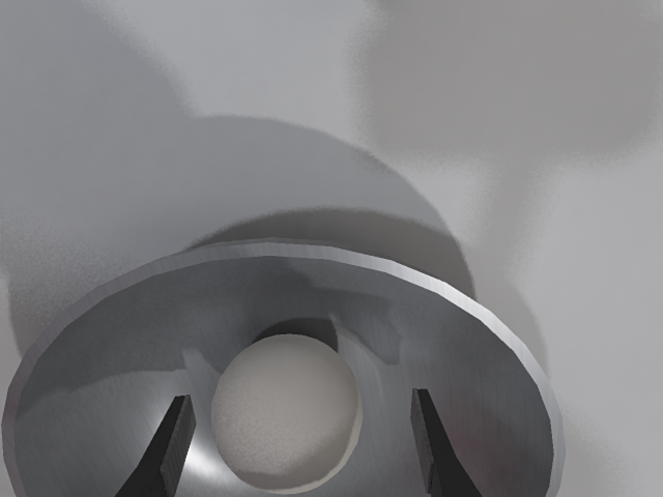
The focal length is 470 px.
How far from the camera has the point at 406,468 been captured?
0.168 metres

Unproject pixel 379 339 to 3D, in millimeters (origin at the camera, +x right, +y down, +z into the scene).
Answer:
(15, 29, 150)

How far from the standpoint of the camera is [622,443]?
17.6cm

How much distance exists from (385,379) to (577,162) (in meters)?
0.089

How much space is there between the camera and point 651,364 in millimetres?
160

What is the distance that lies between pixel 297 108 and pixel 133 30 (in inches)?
1.73

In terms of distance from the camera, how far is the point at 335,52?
117mm

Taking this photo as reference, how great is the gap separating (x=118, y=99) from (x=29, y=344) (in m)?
0.090

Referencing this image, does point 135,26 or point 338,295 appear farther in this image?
point 338,295

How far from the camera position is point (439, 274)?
14.4 centimetres

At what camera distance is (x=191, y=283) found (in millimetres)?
127

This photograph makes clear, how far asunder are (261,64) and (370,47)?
0.028m

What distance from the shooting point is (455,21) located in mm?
114

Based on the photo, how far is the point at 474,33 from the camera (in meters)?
0.115

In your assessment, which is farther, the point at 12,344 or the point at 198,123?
the point at 12,344

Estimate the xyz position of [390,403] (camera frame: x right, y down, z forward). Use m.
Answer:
(0.020, 0.053, 0.162)
